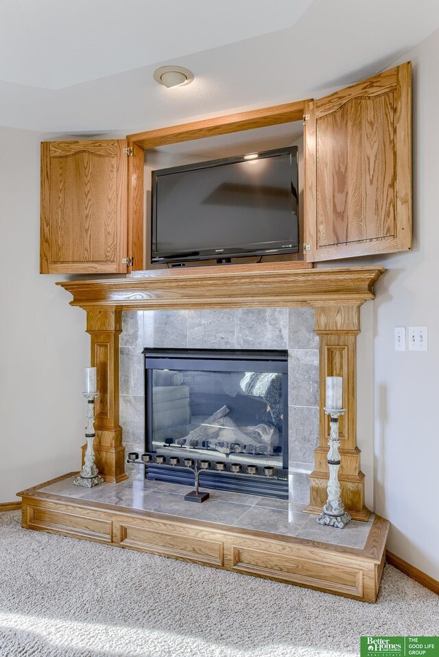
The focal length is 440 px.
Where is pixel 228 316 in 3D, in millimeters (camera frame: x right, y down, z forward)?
(54, -76, 2777)

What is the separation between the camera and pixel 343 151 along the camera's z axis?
227 cm

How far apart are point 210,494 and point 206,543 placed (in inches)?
19.3

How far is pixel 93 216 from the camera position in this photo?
9.39 feet

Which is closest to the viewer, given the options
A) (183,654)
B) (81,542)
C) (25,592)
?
(183,654)

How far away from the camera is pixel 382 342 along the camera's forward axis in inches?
91.7

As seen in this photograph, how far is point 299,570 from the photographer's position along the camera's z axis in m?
2.02

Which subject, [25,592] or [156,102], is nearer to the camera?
[25,592]

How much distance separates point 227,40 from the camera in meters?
1.97

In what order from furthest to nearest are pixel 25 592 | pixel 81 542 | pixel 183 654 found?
pixel 81 542, pixel 25 592, pixel 183 654

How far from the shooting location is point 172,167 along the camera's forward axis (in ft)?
9.46

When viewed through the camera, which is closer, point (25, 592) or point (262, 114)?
point (25, 592)

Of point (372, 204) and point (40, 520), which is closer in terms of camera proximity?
point (372, 204)

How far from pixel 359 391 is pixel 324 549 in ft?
2.73

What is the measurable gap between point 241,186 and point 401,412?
156cm

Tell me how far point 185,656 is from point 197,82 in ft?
8.56

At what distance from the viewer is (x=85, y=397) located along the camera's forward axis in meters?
3.06

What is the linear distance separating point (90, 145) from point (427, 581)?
3107mm

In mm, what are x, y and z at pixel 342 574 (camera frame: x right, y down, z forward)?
(546, 1091, 1942)

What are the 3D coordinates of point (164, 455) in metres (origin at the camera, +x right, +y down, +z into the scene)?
(-0.37, 0.86, 2.96)

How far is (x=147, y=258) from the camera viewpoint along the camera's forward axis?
3062mm

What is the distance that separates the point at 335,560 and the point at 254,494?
0.80 m

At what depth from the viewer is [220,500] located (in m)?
2.60
